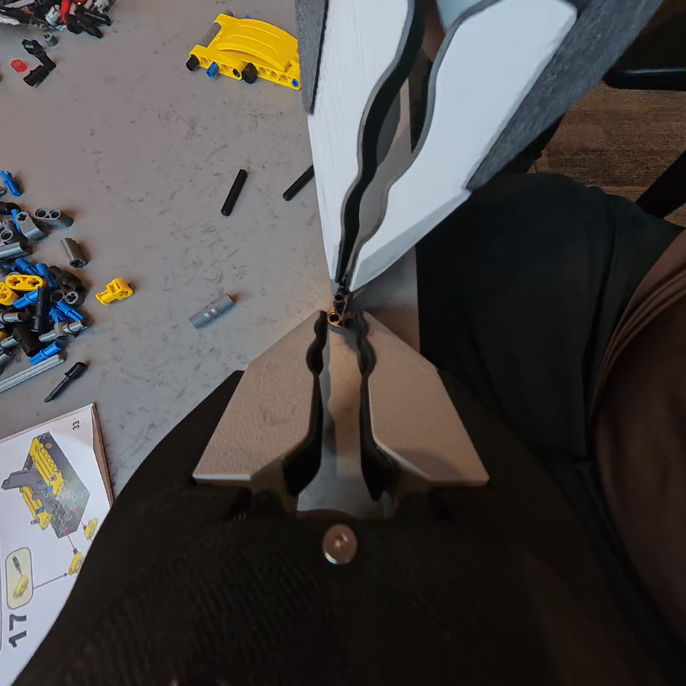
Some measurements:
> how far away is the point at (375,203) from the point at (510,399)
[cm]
20.2 cm
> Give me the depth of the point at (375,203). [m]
0.171 m
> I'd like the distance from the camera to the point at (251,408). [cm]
8.1 cm
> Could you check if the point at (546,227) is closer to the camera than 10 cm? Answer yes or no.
No
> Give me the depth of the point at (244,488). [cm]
6.3 cm
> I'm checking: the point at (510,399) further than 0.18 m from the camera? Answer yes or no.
Yes
